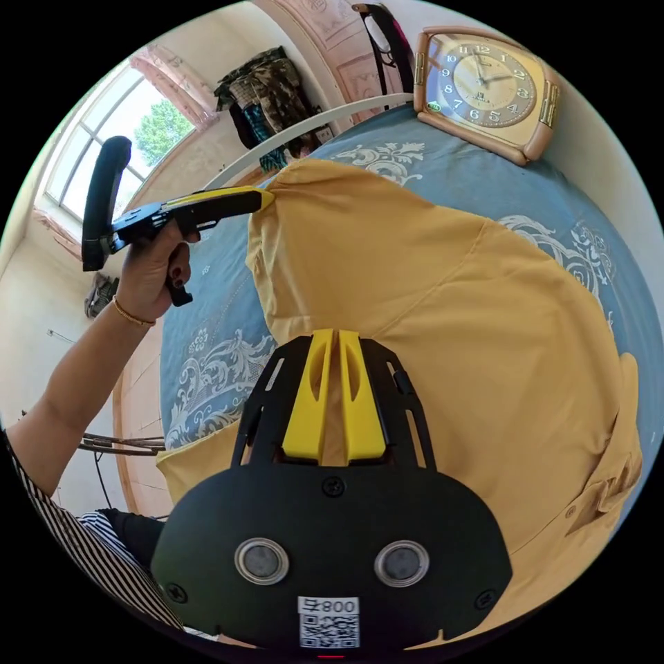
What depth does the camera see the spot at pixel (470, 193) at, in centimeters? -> Somewhere near 20.3 cm.
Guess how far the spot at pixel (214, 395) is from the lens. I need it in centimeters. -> Approximately 25.6 cm.
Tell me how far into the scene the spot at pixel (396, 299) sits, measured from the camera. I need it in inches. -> Around 7.3 in.
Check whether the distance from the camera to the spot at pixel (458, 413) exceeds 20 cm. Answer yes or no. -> No.
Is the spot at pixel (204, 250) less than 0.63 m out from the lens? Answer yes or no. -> Yes.
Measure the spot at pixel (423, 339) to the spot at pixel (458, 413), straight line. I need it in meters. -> That's roughly 0.070 m.
